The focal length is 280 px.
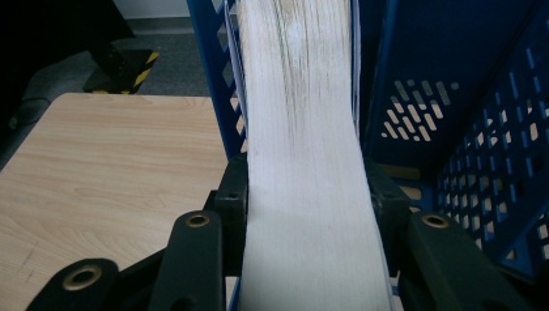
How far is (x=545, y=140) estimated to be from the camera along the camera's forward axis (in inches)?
5.46

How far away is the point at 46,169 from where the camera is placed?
441 millimetres

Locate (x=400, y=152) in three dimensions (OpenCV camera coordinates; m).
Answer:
(0.141, -0.004, 0.316)

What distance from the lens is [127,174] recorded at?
40.7 centimetres

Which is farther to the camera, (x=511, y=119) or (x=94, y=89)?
(x=94, y=89)

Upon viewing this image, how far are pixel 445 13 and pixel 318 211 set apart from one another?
0.175 m

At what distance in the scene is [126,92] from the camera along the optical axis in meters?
1.431

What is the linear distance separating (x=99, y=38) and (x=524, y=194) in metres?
1.633

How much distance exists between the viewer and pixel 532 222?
144 millimetres

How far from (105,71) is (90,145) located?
1.266m

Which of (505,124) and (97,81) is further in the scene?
(97,81)

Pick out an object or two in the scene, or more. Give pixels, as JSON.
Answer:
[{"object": "book", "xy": [301, 130]}]

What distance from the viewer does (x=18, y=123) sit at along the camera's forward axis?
56.84 inches

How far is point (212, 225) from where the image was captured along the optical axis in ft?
0.227

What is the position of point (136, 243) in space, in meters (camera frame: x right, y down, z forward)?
(-0.172, 0.110, 0.350)

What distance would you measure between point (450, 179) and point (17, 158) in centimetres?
62.4

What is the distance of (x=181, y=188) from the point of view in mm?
379

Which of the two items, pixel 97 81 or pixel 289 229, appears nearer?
pixel 289 229
